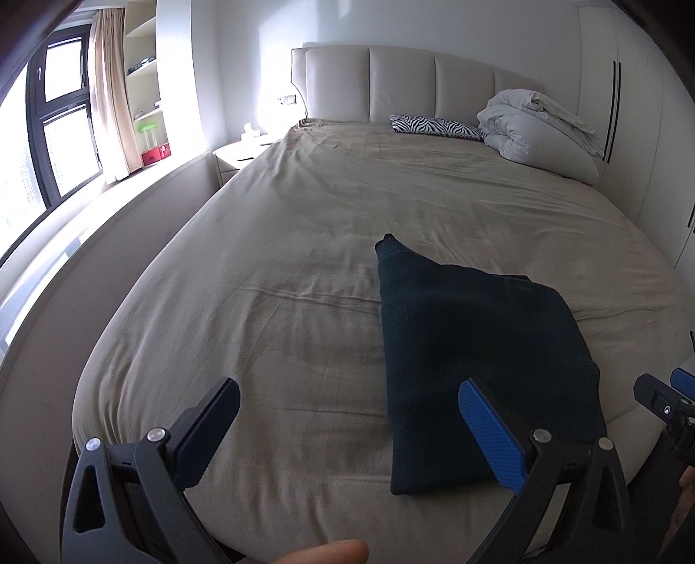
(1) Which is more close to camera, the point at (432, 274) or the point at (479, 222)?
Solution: The point at (432, 274)
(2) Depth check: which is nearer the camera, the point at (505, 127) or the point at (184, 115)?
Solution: The point at (505, 127)
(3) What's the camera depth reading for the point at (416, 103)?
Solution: 1256 mm
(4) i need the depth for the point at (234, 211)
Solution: 466 mm
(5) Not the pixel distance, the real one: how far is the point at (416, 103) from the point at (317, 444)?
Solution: 1749 mm
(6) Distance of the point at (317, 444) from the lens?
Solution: 179 mm
